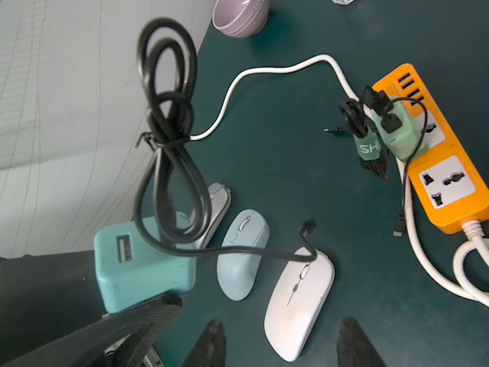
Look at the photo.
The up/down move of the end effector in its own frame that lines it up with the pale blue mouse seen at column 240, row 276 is 20.3 cm down.
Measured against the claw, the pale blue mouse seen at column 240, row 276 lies left.
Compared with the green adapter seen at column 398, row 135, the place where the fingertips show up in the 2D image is lower.
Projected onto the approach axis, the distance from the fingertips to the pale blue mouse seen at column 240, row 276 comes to 22.2 cm.
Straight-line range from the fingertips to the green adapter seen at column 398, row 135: 20.1 cm.
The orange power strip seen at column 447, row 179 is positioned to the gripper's right.
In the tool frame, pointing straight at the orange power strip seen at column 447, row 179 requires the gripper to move down.
